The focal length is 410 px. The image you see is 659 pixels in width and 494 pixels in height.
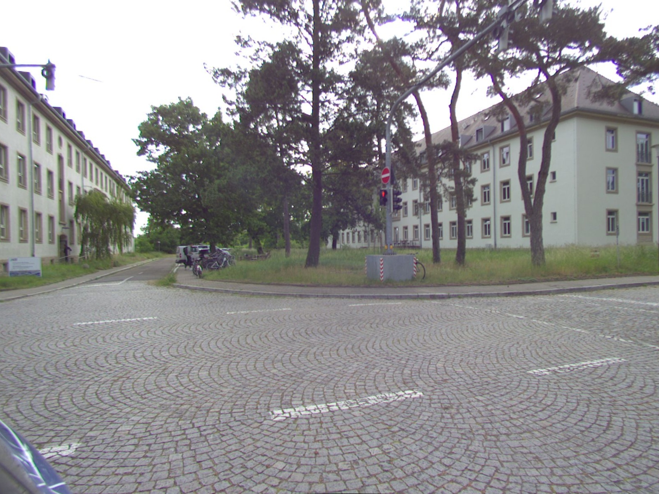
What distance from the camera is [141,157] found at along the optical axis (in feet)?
102

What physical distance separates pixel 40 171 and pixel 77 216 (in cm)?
749

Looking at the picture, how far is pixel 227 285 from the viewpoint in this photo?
17019 mm

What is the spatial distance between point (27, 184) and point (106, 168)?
86.5 feet

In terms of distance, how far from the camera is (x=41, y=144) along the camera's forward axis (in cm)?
3162

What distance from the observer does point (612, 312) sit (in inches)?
334

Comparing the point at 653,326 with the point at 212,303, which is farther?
the point at 212,303

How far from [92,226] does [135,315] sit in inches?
1330

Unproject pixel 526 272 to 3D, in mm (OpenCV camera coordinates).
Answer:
(7720, 988, 15735)

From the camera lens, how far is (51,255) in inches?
1313

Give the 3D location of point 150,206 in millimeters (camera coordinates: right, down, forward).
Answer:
(-13430, -2979, 31725)

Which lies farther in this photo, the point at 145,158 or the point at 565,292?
the point at 145,158

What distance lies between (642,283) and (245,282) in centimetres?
1492

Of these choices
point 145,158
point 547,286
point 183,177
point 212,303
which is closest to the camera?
point 212,303

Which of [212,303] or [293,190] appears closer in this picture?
[212,303]

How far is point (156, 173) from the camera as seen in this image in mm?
31797

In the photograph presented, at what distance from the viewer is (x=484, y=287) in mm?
13807

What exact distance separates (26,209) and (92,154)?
19405 mm

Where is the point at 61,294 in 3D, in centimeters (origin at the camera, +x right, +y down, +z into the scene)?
(-1004, 174, 1600)

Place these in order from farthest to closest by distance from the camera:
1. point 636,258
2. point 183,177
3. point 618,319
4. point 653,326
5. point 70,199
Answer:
1. point 70,199
2. point 183,177
3. point 636,258
4. point 618,319
5. point 653,326

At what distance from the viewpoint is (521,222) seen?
38667 mm

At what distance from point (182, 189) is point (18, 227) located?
10063mm

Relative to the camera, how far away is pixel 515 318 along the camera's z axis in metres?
8.08
